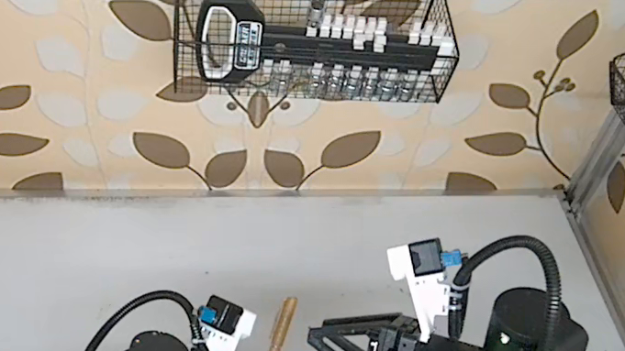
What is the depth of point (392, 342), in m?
0.597
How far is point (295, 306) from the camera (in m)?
0.742
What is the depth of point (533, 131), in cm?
115.4
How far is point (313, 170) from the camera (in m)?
1.226
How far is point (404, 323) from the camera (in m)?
0.626
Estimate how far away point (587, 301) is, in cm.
108.4
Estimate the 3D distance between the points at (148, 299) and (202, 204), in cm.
51.4
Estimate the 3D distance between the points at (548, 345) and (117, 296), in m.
0.420
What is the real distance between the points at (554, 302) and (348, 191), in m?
0.773
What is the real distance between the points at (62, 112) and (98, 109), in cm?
6.1
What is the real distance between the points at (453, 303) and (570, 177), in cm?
77.8
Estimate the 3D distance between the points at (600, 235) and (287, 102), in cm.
61.7
